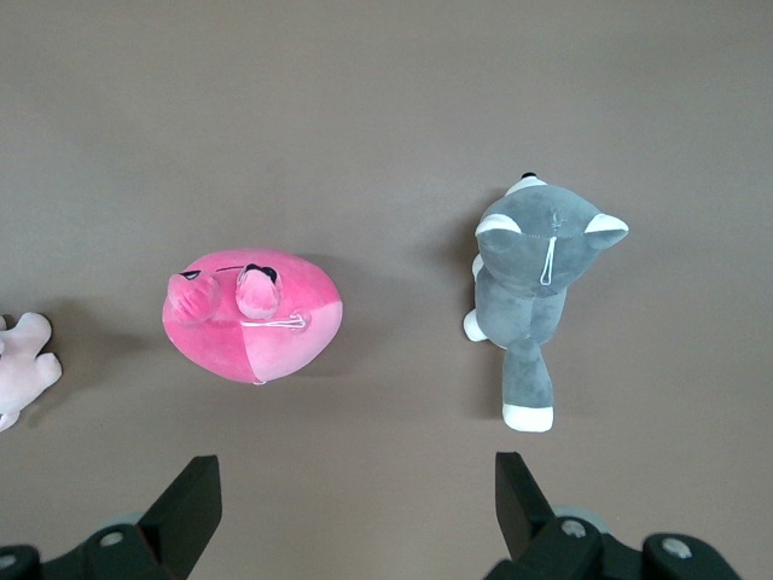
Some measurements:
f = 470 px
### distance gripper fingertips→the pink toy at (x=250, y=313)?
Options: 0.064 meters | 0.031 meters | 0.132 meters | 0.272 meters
0.272 meters

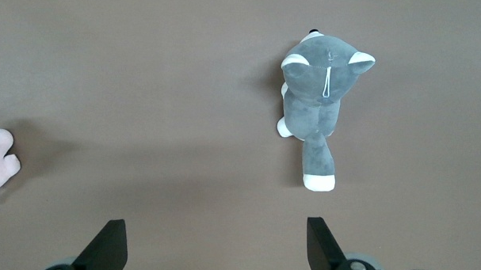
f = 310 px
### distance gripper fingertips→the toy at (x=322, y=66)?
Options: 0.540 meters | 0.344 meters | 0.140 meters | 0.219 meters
0.344 meters

